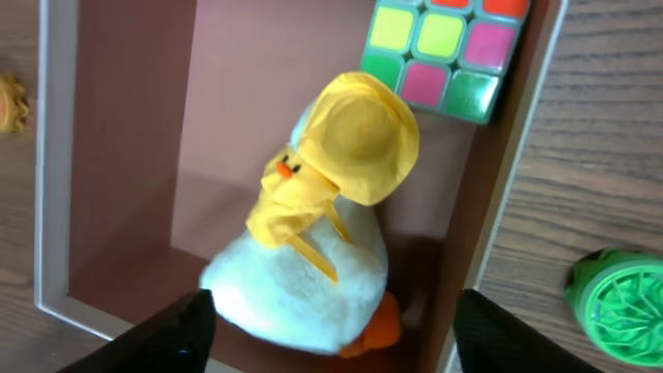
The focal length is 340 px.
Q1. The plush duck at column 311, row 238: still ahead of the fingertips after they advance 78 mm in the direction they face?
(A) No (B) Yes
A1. (A) No

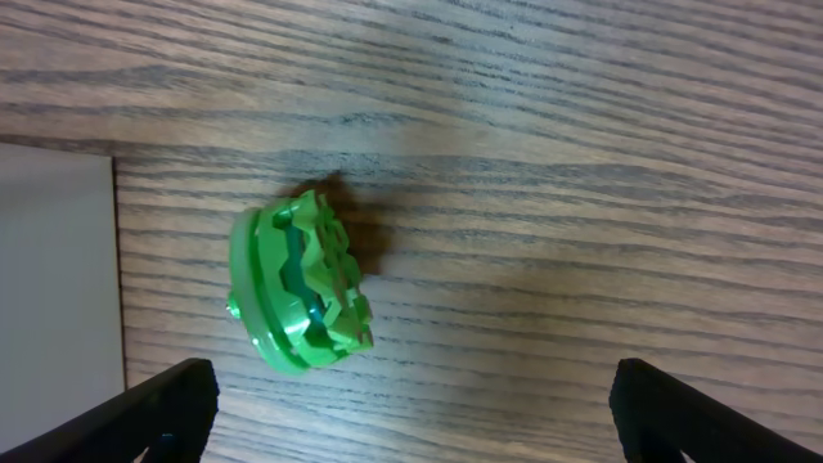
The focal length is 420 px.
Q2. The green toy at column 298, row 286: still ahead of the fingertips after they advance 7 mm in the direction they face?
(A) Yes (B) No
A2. (A) Yes

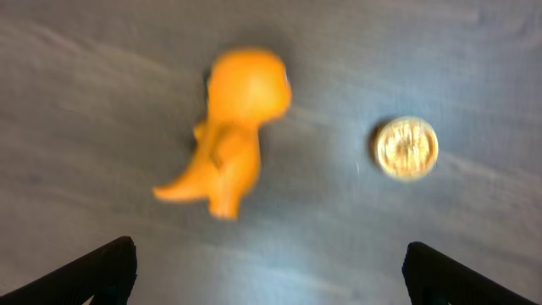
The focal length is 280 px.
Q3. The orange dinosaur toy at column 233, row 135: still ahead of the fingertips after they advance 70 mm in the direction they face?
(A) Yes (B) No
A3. (A) Yes

